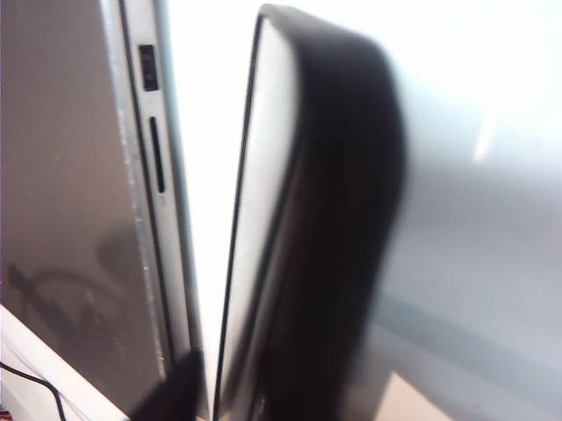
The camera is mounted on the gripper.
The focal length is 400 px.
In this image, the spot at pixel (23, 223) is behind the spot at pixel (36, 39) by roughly 7cm.
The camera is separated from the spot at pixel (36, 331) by 28cm.
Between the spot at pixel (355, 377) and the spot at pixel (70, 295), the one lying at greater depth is the spot at pixel (70, 295).
